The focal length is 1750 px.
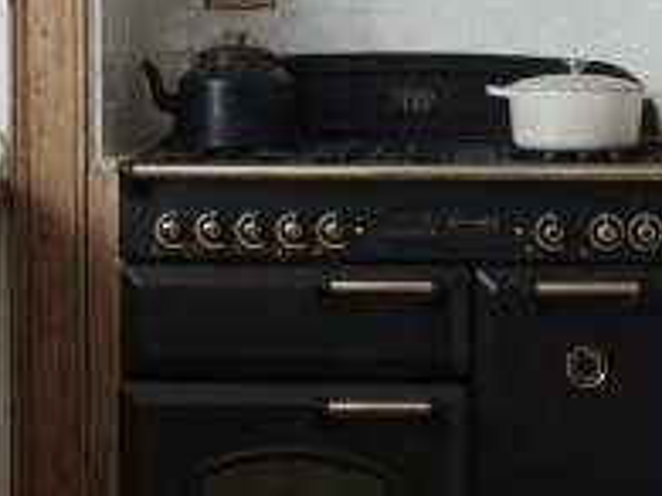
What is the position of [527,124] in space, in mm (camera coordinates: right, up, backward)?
(336, 211, -2975)

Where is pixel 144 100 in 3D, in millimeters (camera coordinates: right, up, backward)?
(-357, 285, -3407)

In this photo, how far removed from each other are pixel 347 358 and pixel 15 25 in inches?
31.6

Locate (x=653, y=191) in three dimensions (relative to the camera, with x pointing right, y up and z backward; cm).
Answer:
(52, 9, -282)

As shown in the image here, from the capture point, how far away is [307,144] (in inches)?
129

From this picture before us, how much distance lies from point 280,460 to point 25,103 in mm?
741

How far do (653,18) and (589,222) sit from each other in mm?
685

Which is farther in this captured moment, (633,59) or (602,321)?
(633,59)

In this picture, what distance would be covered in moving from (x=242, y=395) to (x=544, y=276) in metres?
0.53

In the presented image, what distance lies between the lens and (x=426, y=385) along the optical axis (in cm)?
286

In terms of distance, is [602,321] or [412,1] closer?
[602,321]

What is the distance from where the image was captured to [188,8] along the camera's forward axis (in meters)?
3.43

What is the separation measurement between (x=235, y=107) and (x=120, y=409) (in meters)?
0.54

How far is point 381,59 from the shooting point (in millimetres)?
3327

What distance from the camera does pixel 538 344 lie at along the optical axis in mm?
2848

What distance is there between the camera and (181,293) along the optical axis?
2.90 m

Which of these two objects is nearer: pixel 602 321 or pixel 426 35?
pixel 602 321

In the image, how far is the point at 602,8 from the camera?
336 centimetres

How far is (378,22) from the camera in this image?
133 inches

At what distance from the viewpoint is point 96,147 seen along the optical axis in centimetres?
302

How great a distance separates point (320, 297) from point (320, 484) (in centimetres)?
31
